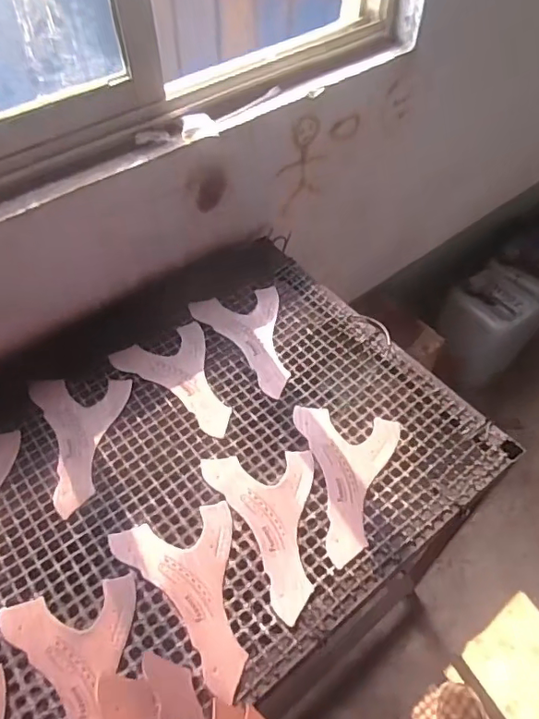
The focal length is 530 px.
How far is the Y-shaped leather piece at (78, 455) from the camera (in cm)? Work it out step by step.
Opposite edges: (62, 380), (62, 519)
Actual span ≈ 20.3 cm
Span in pixels = 519 - 380 = 139 px
Distance = focal length · actual span / span in pixels = 530 · 20.3 / 139 = 77.4 cm
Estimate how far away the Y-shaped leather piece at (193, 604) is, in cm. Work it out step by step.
Opposite edges: (110, 535), (230, 704)
Actual span ≈ 24.8 cm
Span in pixels = √((230 - 110)² + (704 - 535)²) = 207 px
Distance = focal length · actual span / span in pixels = 530 · 24.8 / 207 = 63.5 cm
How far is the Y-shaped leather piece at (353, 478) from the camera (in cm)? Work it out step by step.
Opposite edges: (328, 413), (328, 557)
Actual span ≈ 19.9 cm
Span in pixels = 557 - 413 = 144 px
Distance = focal length · actual span / span in pixels = 530 · 19.9 / 144 = 73.2 cm
